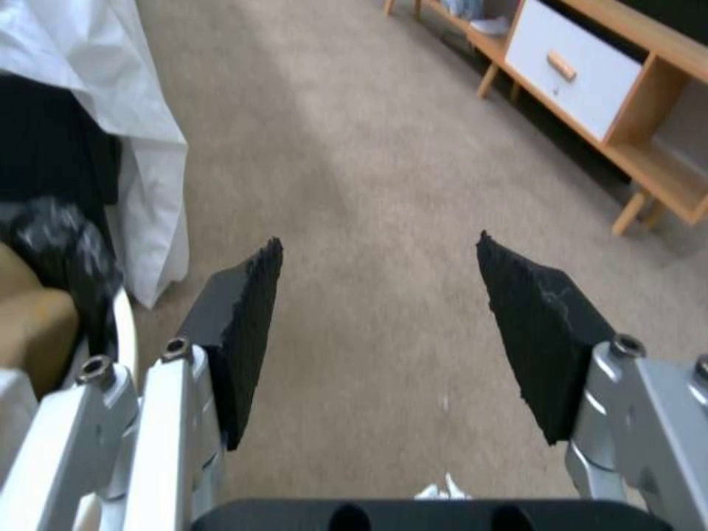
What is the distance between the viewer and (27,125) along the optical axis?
418mm

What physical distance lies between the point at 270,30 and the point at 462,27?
832mm

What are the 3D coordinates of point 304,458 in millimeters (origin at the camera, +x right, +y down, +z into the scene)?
(-79, 228, 567)

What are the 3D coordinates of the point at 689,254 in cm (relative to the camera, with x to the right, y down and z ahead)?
(110.0, -3.2, 116.6)

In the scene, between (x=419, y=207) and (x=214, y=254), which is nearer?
(x=214, y=254)

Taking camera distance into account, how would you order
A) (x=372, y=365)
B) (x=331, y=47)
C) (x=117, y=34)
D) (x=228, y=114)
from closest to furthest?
(x=117, y=34) < (x=372, y=365) < (x=228, y=114) < (x=331, y=47)

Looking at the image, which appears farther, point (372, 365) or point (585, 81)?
point (585, 81)

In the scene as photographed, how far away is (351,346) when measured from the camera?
704 mm

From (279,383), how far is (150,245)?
279mm

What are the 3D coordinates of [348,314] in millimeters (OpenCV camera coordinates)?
(-13, 74, 750)

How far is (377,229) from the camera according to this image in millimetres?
922

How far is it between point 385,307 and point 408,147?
0.564m

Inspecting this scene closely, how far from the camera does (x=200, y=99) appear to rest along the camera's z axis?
3.616ft

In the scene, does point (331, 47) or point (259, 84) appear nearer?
point (259, 84)

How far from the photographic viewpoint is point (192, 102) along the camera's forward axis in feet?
3.570

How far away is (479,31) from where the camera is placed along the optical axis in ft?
4.958

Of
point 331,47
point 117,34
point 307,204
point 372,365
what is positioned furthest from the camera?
point 331,47

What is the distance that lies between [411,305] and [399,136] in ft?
1.910

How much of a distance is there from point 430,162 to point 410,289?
46.7cm

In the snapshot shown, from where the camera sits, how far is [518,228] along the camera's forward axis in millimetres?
1055

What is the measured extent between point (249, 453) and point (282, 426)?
59 millimetres

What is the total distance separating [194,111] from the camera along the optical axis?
1.060 meters

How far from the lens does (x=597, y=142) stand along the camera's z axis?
1.146m
